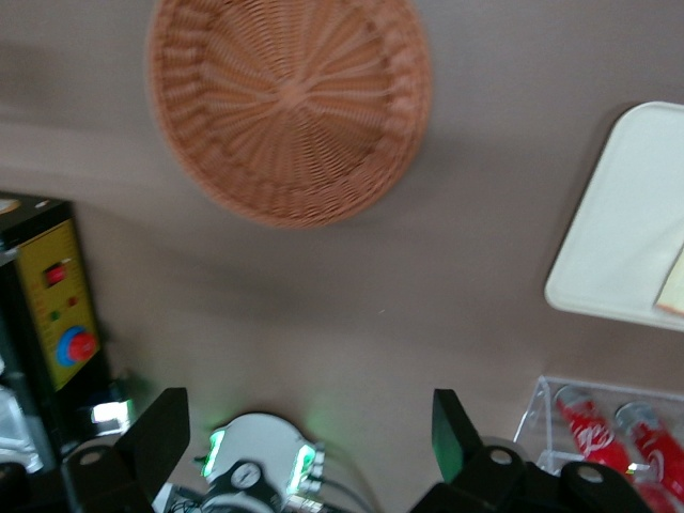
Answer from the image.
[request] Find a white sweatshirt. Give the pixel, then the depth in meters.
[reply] not in view
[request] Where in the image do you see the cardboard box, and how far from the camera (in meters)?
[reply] not visible
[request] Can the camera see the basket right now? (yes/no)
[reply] yes
